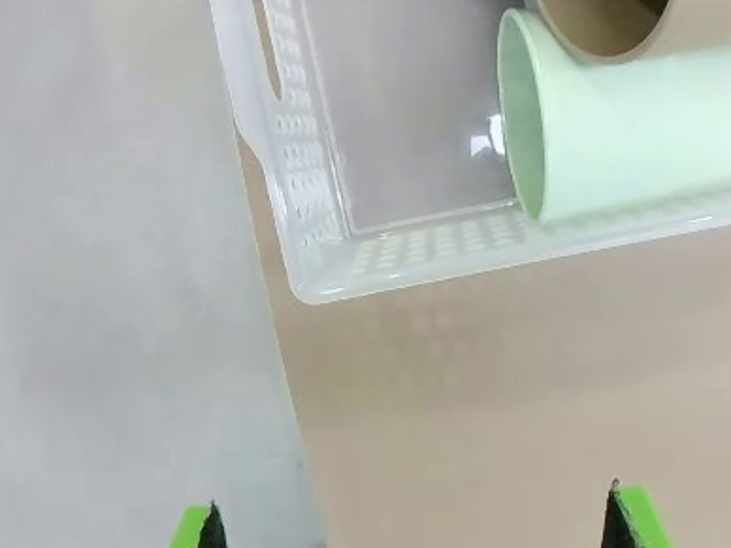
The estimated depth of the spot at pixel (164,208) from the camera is 48 inches.
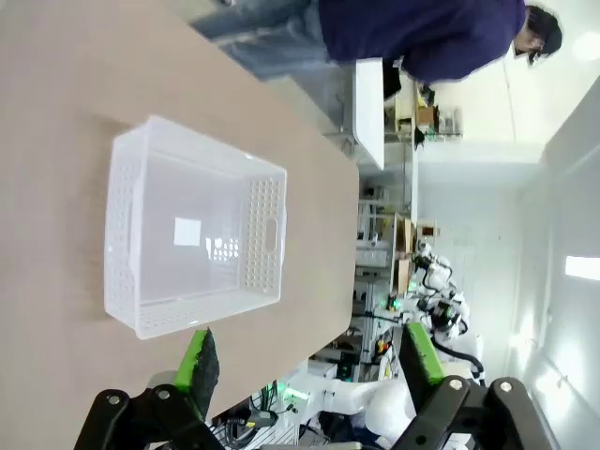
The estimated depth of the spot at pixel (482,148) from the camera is 145 inches.
